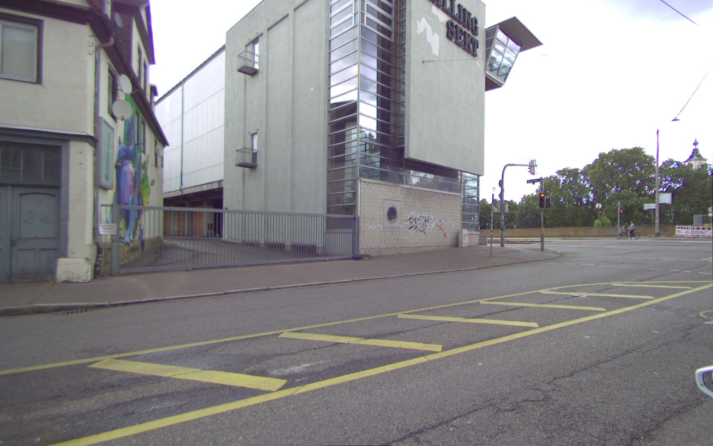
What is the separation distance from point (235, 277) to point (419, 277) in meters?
5.26

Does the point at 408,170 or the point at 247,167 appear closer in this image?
the point at 408,170

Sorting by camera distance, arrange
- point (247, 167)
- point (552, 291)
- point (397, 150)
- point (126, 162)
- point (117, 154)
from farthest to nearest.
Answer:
1. point (247, 167)
2. point (397, 150)
3. point (126, 162)
4. point (117, 154)
5. point (552, 291)

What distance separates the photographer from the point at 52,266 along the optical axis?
931 centimetres

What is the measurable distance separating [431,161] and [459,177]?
477 cm

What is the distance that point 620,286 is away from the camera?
8428 mm

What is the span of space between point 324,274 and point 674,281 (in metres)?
9.27

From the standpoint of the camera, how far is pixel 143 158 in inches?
699

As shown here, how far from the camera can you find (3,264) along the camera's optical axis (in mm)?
8981

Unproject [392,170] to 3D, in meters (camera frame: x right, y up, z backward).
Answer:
(1.77, 2.83, -19.32)

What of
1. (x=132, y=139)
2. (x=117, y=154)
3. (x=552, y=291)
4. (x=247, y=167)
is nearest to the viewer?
(x=552, y=291)

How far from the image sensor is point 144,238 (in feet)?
58.2

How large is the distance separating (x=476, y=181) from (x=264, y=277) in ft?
69.3

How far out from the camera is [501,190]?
86.1ft

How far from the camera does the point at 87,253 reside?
31.3 feet

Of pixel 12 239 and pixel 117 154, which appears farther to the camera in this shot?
pixel 117 154

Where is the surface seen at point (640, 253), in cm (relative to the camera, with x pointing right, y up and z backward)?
(1287, -123, -1673)

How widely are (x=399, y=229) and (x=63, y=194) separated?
14.4 m

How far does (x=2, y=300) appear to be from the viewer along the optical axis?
6896 millimetres

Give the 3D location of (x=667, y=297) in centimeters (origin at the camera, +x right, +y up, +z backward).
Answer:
(615, -138, -730)

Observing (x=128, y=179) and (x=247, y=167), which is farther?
(x=247, y=167)

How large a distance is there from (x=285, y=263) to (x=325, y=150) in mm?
7680

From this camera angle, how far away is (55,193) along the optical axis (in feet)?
30.8
